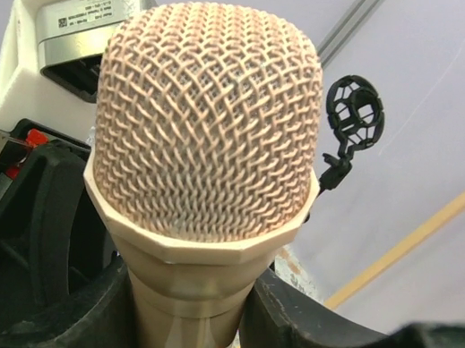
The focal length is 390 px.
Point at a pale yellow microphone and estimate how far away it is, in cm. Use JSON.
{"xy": [202, 178], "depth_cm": 6.8}
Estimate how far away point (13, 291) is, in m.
0.133
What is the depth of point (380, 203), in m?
0.667
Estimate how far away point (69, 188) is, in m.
0.129
